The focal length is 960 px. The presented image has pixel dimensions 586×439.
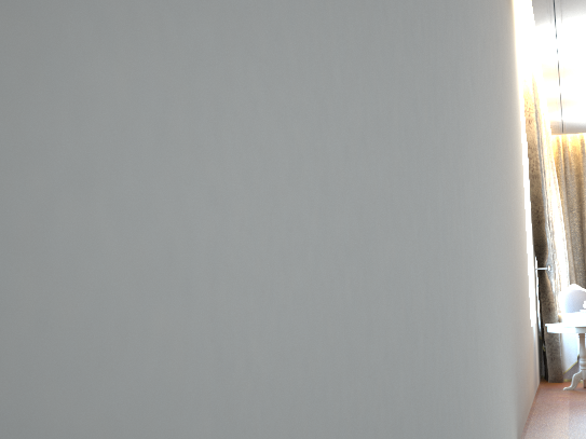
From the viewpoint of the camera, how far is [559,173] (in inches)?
721

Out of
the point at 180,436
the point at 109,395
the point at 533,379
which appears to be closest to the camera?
the point at 109,395

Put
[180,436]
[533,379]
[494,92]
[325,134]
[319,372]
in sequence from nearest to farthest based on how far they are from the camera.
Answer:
1. [180,436]
2. [319,372]
3. [325,134]
4. [494,92]
5. [533,379]

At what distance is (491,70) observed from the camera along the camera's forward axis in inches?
267

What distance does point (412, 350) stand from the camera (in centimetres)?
293

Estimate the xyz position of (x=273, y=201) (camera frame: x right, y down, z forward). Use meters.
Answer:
(-0.03, -0.03, 1.61)

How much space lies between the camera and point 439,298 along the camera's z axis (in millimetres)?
3574

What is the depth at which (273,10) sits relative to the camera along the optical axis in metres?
1.66

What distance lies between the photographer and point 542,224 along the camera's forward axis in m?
12.4

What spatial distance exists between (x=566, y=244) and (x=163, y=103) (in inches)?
649

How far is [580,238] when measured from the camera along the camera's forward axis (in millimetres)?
18351

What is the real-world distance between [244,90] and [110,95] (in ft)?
1.54

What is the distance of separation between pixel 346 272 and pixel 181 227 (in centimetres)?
94

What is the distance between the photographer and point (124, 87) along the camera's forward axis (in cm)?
108

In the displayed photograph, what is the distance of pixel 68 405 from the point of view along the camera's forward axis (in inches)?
36.7

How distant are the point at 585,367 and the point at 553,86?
4.40 m

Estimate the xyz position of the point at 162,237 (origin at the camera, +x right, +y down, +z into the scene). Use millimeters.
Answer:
(-159, 22, 1164)

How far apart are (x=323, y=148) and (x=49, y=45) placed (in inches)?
42.7

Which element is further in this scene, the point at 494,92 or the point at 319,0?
the point at 494,92

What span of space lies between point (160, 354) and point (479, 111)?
4.75m

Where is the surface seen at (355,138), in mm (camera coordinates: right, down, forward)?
(148, -192, 2272)

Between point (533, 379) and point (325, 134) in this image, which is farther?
point (533, 379)

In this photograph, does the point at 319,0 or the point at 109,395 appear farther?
the point at 319,0
